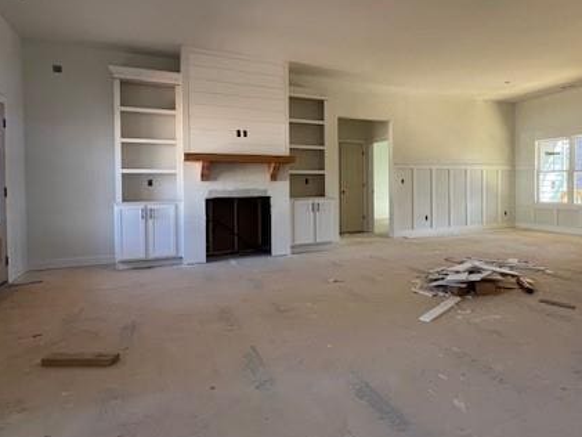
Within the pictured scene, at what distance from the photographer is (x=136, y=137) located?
238 inches

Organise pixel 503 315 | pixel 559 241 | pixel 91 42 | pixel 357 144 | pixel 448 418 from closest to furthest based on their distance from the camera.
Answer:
1. pixel 448 418
2. pixel 503 315
3. pixel 91 42
4. pixel 559 241
5. pixel 357 144

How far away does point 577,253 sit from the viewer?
19.1ft

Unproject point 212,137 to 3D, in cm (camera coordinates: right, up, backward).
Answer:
(-111, 119, -588)

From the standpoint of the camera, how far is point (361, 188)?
906 centimetres

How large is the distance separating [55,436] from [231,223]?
4929 millimetres

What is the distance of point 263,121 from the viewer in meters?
6.18

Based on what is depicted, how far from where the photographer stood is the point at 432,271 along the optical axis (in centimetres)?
481

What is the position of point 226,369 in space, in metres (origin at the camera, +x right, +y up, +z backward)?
(-0.38, -0.90, -2.55)

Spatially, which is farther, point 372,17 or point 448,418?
point 372,17

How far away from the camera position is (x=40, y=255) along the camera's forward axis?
5806 millimetres

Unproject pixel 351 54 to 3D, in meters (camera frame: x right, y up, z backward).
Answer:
(0.93, 2.47, -5.85)

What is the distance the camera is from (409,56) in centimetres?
587

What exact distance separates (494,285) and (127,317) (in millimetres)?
3445

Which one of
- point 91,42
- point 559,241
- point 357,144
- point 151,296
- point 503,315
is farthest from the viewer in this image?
point 357,144

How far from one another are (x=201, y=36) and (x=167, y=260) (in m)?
3.10

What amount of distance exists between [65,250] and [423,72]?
6250mm

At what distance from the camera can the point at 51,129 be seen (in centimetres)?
572

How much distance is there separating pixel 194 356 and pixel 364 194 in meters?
6.87

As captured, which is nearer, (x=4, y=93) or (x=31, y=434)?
(x=31, y=434)

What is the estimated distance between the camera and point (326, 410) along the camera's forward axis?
206cm

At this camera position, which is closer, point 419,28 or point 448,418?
point 448,418

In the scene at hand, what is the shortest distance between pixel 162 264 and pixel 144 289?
54.6 inches
